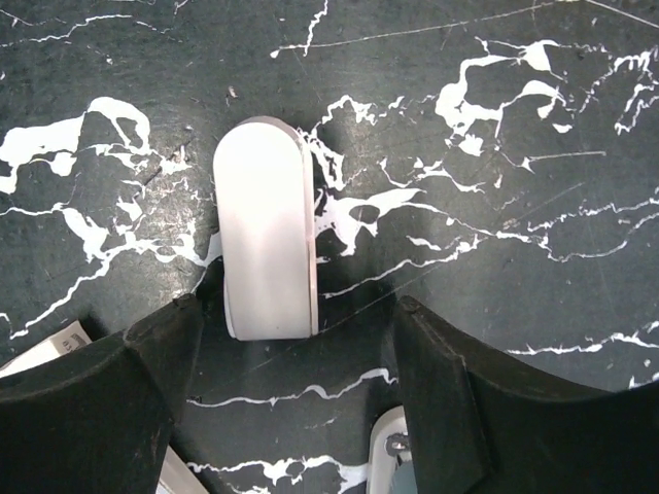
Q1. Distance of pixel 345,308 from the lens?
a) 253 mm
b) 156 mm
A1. b

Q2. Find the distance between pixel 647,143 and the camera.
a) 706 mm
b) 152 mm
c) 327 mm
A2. b

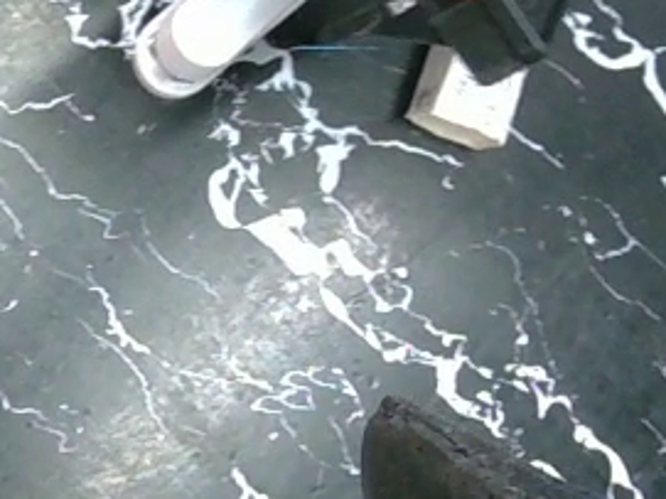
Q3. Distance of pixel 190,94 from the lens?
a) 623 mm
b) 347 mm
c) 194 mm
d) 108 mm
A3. b

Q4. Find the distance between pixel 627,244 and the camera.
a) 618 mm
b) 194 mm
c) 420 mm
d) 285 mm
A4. c

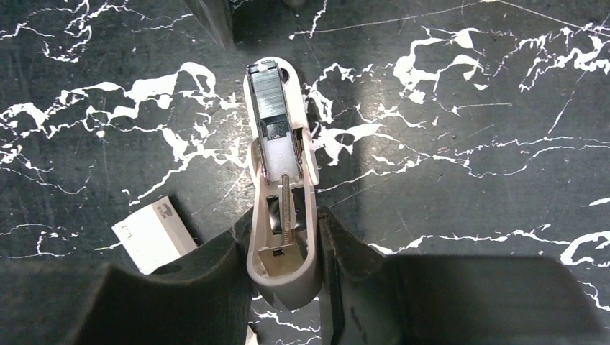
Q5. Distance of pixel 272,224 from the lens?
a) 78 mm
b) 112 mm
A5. b

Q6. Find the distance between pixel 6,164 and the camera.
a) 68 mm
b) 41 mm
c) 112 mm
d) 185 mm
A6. d

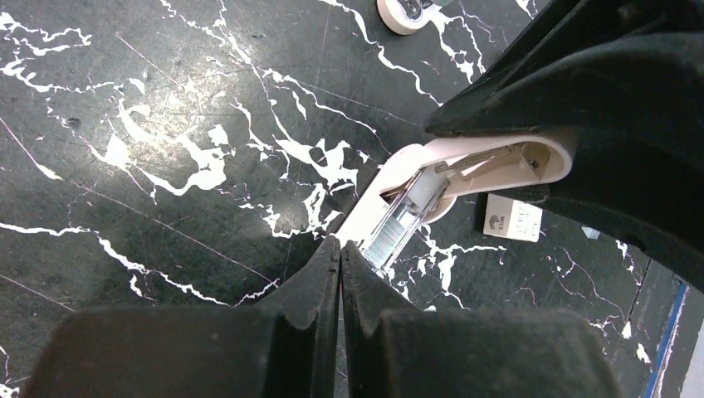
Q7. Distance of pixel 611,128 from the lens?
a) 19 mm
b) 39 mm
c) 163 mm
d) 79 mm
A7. d

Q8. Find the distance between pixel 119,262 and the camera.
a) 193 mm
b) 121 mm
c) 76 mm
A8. b

